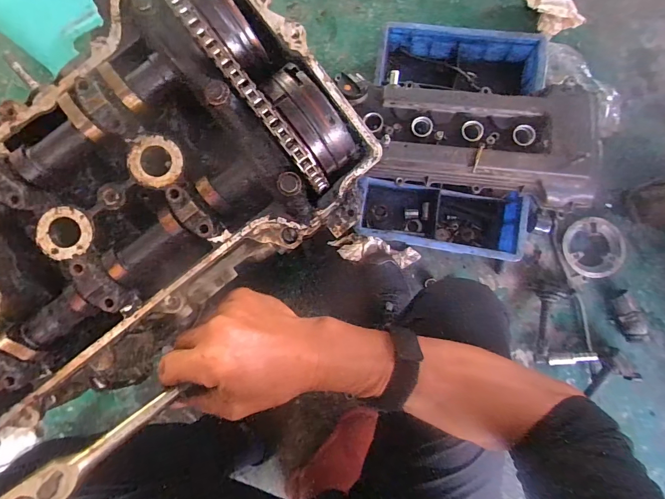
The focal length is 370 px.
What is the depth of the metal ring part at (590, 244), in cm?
77.8
